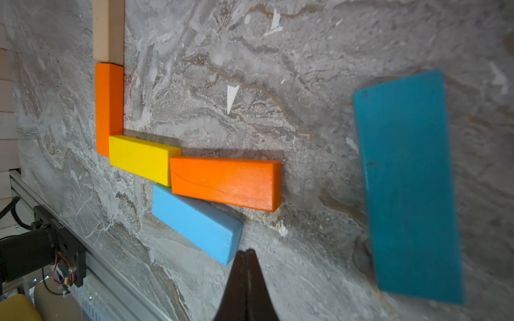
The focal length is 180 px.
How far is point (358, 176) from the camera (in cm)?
9.8
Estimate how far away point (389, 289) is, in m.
0.084
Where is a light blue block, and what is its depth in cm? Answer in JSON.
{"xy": [211, 229], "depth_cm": 13.3}
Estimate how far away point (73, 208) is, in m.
0.290
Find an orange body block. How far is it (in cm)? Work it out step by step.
Pixel: (236, 182)
Endpoints: (224, 203), (226, 158)
Apparent size = sqrt((226 - 224)^2 + (203 - 158)^2) = 45 px
True size: about 2.9 cm
Depth = focal length * true size / apparent size = 180 * 2.9 / 45 = 11.6 cm
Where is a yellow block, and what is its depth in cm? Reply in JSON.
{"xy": [140, 156], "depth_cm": 16.3}
